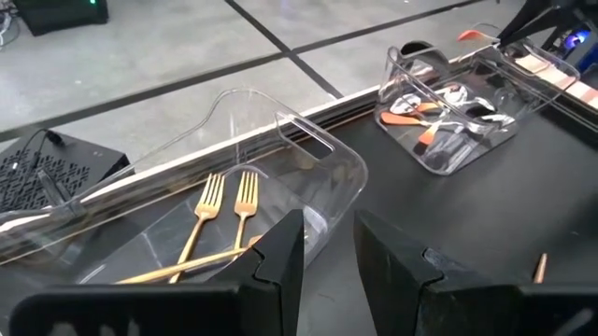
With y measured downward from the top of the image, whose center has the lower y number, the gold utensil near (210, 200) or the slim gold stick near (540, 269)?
The gold utensil.
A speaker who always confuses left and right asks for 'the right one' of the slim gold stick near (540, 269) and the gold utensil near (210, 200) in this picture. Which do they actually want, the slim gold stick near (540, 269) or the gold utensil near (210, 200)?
The gold utensil.
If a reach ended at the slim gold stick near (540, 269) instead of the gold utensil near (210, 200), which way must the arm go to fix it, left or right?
Left.
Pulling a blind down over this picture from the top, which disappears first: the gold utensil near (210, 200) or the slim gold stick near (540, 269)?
The gold utensil.
